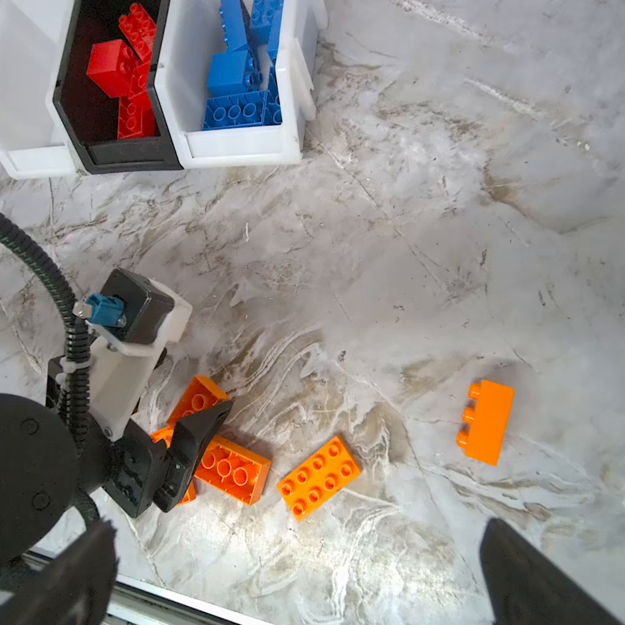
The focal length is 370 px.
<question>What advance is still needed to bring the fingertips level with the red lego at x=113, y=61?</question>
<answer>Roughly 37.6 centimeters</answer>
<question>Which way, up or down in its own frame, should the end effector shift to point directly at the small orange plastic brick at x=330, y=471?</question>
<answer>Down</answer>
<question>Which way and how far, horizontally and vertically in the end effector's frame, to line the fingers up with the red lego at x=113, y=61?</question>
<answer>17.7 centimeters to the left; 14.3 centimeters up</answer>
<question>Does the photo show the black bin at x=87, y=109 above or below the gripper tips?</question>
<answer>Above</answer>
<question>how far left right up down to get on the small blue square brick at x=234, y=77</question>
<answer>5.4 centimeters to the left; 12.7 centimeters up</answer>
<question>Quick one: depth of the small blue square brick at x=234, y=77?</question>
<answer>Roughly 34.2 centimeters</answer>
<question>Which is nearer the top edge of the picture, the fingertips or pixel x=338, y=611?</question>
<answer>The fingertips</answer>
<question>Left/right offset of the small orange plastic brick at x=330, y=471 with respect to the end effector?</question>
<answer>2.7 centimeters to the right</answer>
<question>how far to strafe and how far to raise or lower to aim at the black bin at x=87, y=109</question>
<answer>21.1 centimeters to the left; 10.4 centimeters up</answer>
